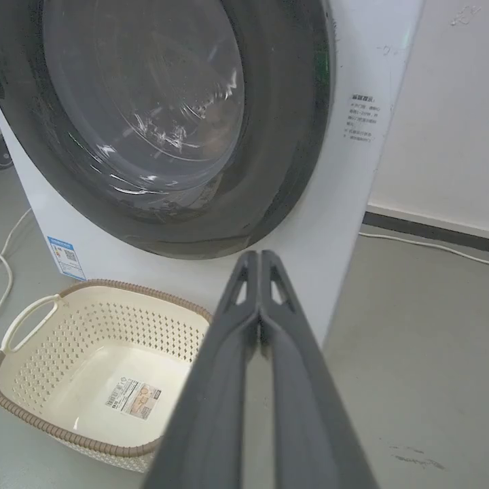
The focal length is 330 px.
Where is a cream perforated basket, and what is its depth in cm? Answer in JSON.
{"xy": [87, 379], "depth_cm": 58.9}
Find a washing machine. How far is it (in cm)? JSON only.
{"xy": [193, 111], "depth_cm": 44.3}
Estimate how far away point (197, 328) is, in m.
0.560
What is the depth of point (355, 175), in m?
0.377
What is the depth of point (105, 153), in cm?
51.8
